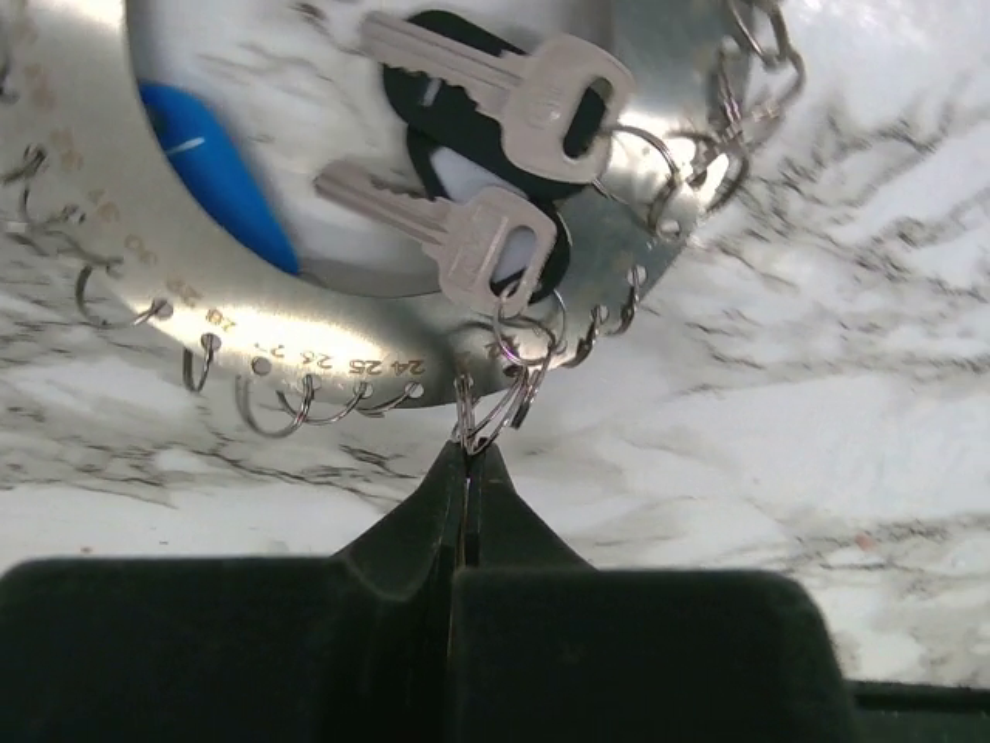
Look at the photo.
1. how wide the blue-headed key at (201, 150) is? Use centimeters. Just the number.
1.3
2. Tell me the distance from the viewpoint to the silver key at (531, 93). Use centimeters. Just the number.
11.8
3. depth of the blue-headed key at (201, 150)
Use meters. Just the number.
0.123
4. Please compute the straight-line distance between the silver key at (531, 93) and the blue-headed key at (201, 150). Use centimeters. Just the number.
6.8
